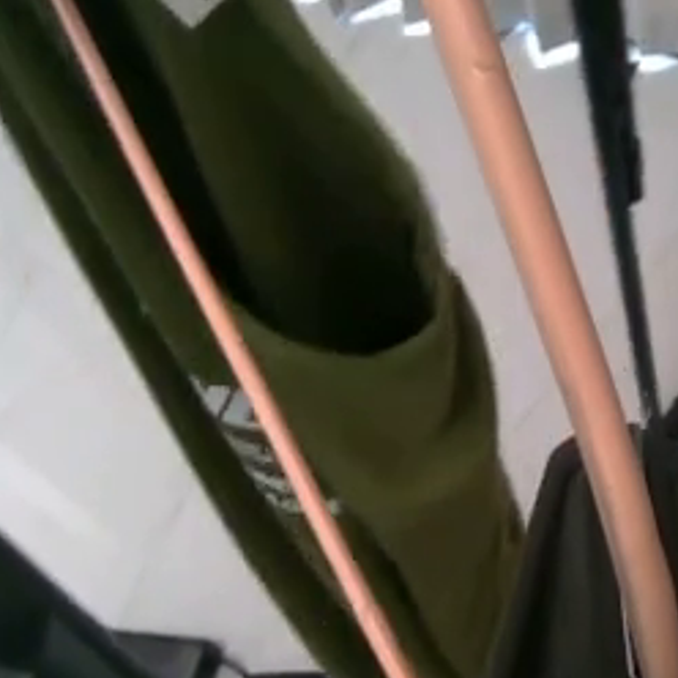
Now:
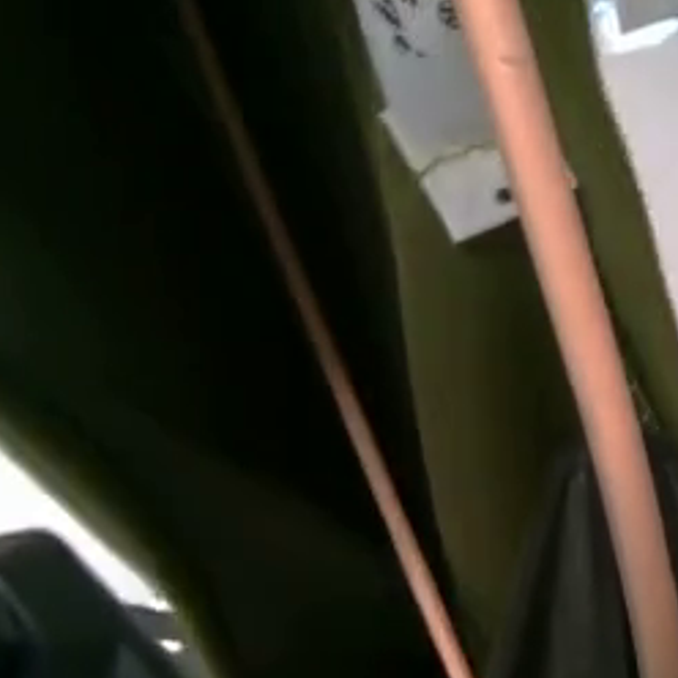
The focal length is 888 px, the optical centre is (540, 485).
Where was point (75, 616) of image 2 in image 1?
[6, 590]
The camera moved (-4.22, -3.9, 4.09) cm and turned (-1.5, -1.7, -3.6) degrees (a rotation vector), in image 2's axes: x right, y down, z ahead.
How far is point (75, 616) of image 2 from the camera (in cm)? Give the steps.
Same point in image 1: (6, 590)
Lens distortion: small
Without the rotation = (6, 590) rotated by (1.5, 1.7, 3.6) degrees = (38, 533)
Parallax in y = 533 − 616 = -83 px
Pixels from centre = 533 − 485 = 48 px
Depth = (focal length × move down − pixels from centre × move ahead) / parallax = (888 × (-3.9) − 48 × 4.09) / (-83) = (-3463.2 − 196.32) / (-83) = -3659.52 / (-83) = 44.1 cm
